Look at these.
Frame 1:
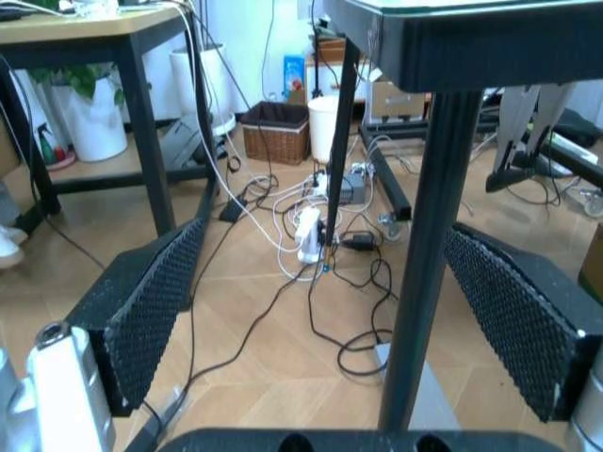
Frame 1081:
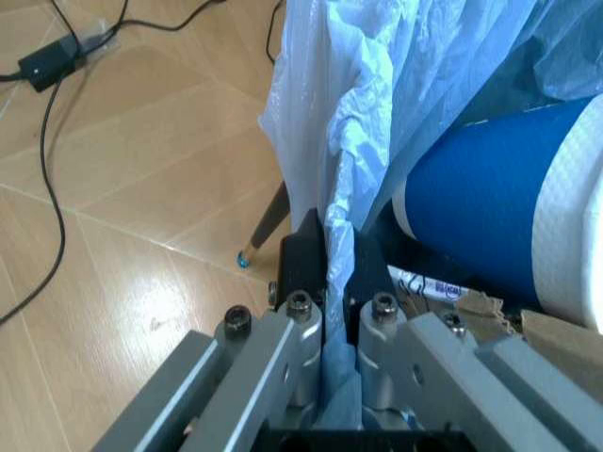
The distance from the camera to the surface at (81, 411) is 2.0 feet.
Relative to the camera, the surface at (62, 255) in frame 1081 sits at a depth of 2.1 feet.
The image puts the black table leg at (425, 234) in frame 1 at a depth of 1.2 feet.
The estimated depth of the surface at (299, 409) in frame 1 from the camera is 2.8 feet.
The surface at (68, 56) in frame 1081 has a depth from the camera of 2.4 feet.
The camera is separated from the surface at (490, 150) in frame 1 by 6.7 feet.
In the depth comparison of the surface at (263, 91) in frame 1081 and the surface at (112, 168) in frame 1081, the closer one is the surface at (112, 168) in frame 1081.
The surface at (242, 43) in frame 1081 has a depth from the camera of 3.1 feet.
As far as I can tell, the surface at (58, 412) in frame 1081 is 1.9 feet from the camera.
